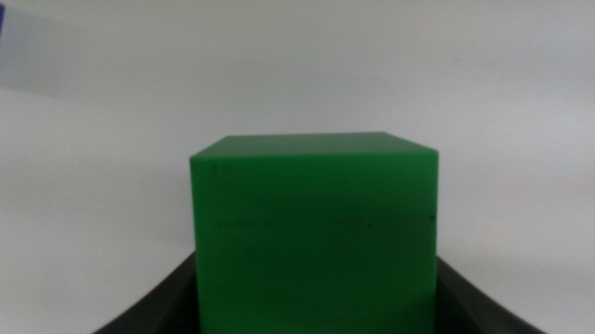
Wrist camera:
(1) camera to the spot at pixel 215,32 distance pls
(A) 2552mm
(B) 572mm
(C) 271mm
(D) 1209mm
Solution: C
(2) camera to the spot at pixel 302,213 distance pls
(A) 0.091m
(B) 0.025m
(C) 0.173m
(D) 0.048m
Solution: A
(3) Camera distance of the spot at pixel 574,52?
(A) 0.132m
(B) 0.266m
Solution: B
